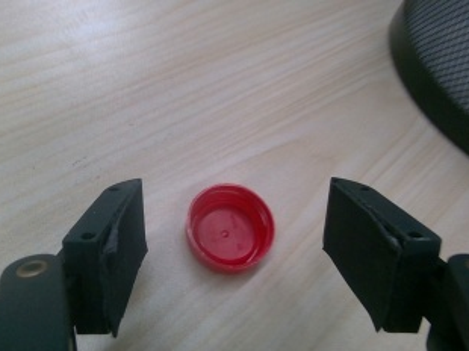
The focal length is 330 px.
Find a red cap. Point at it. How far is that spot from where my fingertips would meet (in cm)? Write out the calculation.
Where the fingertips would meet: pixel (232, 203), depth ≈ 11.4 cm
Red cap: pixel (229, 220), depth ≈ 13.3 cm
Ahead = object depth - fingertip depth = 13.3 - 11.4 = 1.9 cm
Right of the fingertips ≈ 0.0 cm
Down from the fingertips ≈ 0.8 cm
Distance = sqrt(ahead^2 + right^2 + down^2) = sqrt(1.9^2 + 0.0^2 + 0.8^2) = 2.1 cm
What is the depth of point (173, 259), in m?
0.124
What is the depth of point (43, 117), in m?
0.145
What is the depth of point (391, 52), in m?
0.204
